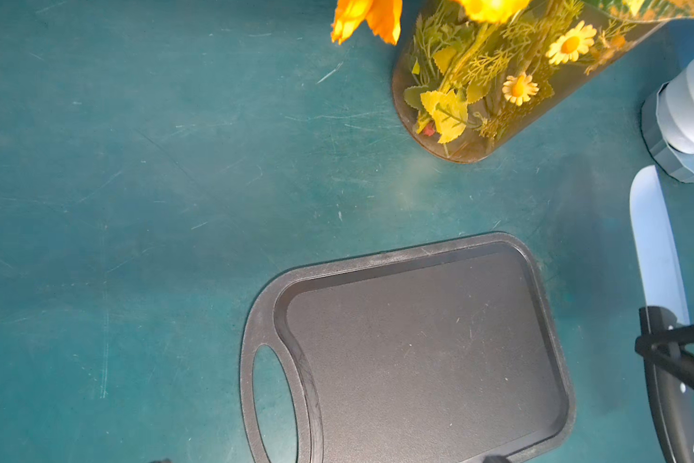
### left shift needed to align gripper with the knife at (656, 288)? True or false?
False

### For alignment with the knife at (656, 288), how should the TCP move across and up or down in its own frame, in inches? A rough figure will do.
In the gripper's own frame, pointing the fingers straight at the knife at (656, 288) calls for a shift of 12 in to the right and 2 in down.

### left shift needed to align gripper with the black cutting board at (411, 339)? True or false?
False

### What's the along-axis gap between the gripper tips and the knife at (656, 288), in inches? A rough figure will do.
The forward offset of the knife at (656, 288) from the gripper's fingertips along the tool axis is 8 in.

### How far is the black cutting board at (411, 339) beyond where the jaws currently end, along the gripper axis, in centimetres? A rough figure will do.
Projected onto the approach axis, the distance from the fingertips to the black cutting board at (411, 339) comes to 17 cm.

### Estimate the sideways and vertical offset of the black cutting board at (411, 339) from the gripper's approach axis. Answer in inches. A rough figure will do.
The alignment correction needed for the black cutting board at (411, 339) in the gripper frame is 3 in to the right and 4 in down.

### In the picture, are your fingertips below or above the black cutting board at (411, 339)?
The fingertips appear below the black cutting board at (411, 339) in the picture.

